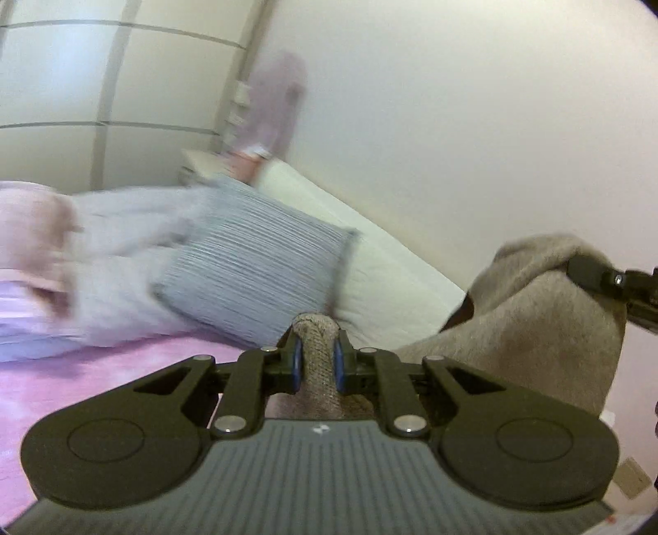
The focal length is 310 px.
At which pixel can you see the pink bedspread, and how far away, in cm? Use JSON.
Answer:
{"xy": [103, 378], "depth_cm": 44.3}

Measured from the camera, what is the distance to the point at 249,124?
4.910ft

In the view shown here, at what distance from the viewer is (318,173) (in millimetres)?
1205

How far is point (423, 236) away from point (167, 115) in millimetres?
1679

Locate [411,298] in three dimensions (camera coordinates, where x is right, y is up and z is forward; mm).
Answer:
(207, -76, 678)

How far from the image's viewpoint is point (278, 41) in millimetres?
1447

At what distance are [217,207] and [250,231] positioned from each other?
103mm

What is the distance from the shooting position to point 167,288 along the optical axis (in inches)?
23.60

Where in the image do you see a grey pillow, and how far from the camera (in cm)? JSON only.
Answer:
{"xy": [255, 271], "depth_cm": 67.3}

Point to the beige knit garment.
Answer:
(534, 324)

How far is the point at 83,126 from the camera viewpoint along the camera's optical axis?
123.8cm

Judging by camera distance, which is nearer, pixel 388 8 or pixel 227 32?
pixel 388 8

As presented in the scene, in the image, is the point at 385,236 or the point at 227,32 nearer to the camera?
the point at 385,236

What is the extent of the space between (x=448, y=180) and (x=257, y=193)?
53.7cm

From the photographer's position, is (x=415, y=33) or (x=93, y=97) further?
(x=93, y=97)

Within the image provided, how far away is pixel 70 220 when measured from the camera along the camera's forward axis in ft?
1.958

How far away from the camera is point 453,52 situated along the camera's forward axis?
0.740 meters

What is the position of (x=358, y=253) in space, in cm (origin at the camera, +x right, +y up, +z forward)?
(9.9, 3.2, 80.4)

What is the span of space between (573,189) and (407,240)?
525 mm

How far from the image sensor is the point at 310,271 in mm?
736
